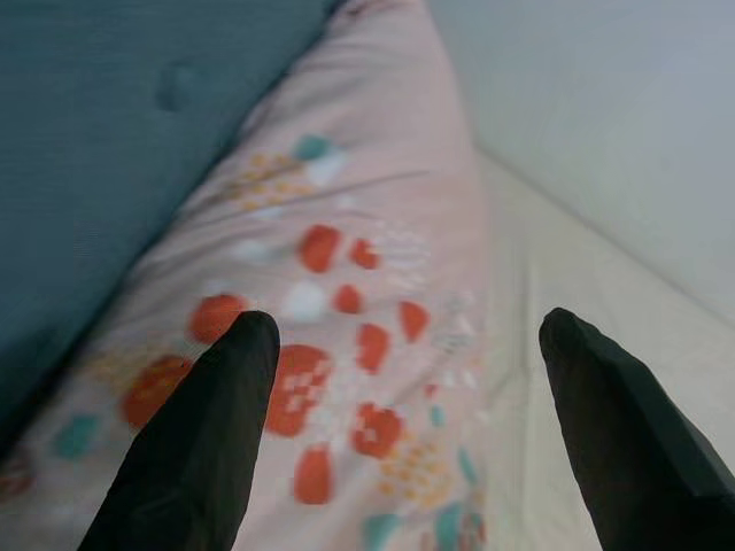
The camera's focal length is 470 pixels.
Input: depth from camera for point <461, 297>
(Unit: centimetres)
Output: 37.9
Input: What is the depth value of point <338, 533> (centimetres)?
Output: 21.4
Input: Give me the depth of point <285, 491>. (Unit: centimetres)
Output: 19.6
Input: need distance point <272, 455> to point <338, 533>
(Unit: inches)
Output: 2.1
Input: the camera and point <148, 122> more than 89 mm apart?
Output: yes
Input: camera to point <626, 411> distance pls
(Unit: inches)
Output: 2.8
